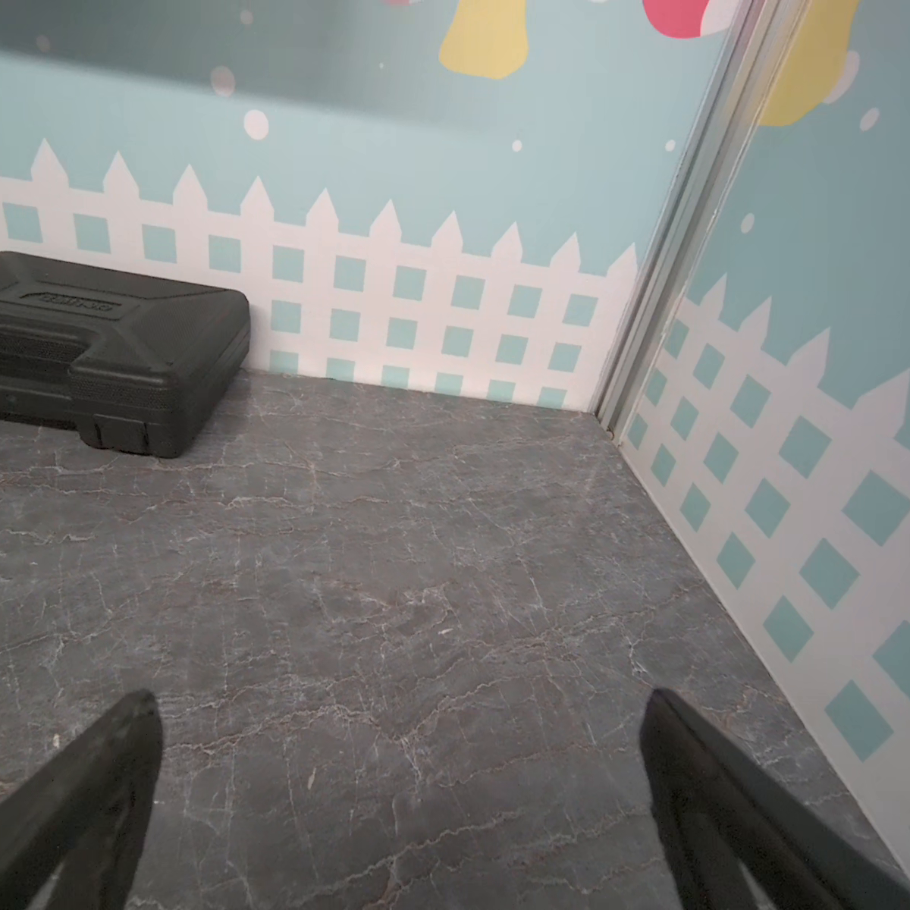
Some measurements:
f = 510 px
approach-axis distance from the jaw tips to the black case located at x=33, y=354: 28.7 cm
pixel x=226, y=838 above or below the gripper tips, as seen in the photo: below
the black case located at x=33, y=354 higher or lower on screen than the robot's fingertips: higher
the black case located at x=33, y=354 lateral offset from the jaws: left by 26.7 cm
